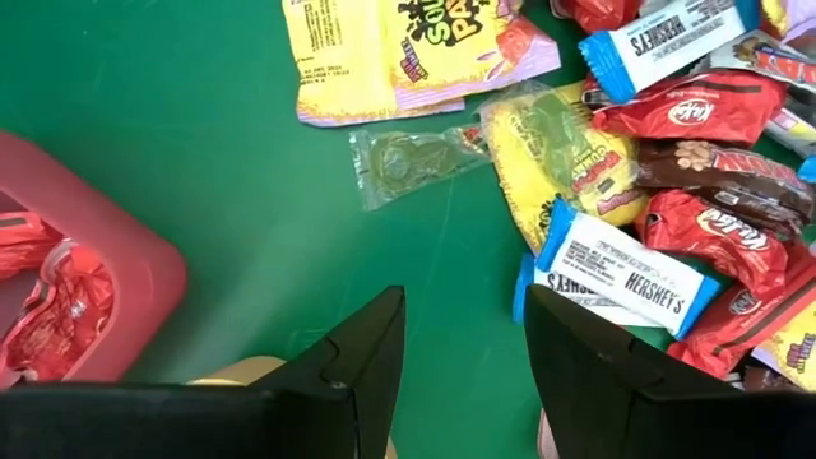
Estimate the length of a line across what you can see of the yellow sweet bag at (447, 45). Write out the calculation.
Real size ≈ 6.8 cm
Edges: (390, 57), (537, 28)
Apparent size = √((537 - 390)² + (57 - 28)²) = 150 px
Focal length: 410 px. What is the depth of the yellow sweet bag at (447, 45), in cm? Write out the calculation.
Distance from the camera = focal length × real size / apparent size = 410 × 6.8 / 150 = 18.6 cm
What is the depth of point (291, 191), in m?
0.198
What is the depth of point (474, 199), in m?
0.203
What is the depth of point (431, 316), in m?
0.204
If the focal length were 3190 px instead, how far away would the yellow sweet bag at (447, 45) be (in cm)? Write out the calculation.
Distance from the camera = focal length × real size / apparent size = 3190 × 6.8 / 150 = 144.6 cm
